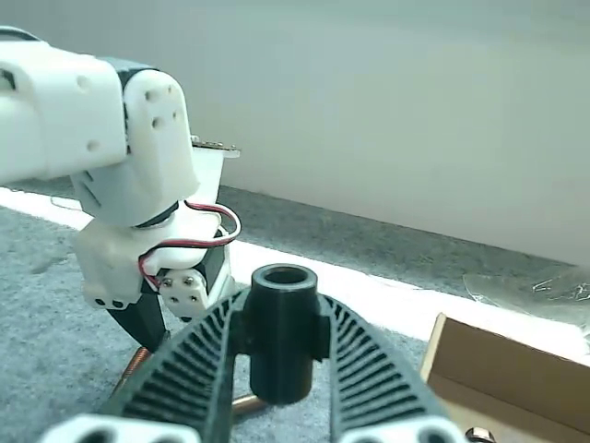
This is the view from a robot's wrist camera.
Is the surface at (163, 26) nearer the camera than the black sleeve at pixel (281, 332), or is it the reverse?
black sleeve at pixel (281, 332)
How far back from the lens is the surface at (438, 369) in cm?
28
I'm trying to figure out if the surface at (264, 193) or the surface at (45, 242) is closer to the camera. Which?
surface at (45, 242)
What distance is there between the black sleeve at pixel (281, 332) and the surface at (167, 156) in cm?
10
